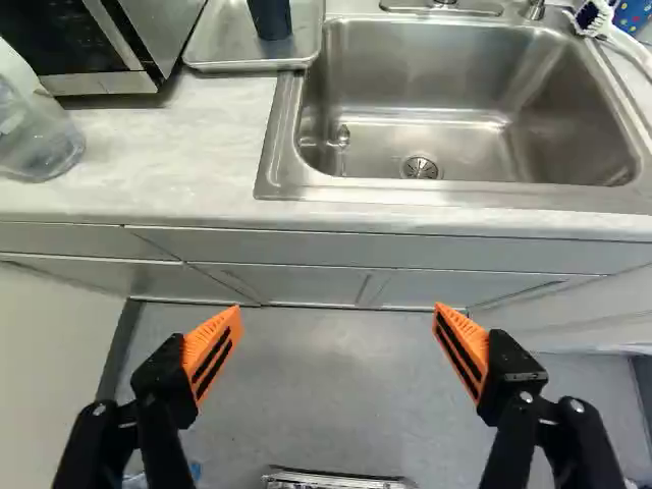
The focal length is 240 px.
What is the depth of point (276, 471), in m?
0.907
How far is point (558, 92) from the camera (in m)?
0.508
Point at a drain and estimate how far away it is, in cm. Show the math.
Position in the image: (418, 167)
Opposite edges: (401, 167), (437, 167)
Size in the image = 437 − 401 = 36 px
True size ≈ 9.0 cm
Distance = focal length × true size ÷ size in the image = 240 × 9.0 ÷ 36 = 60.0 cm
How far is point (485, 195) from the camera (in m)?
0.334
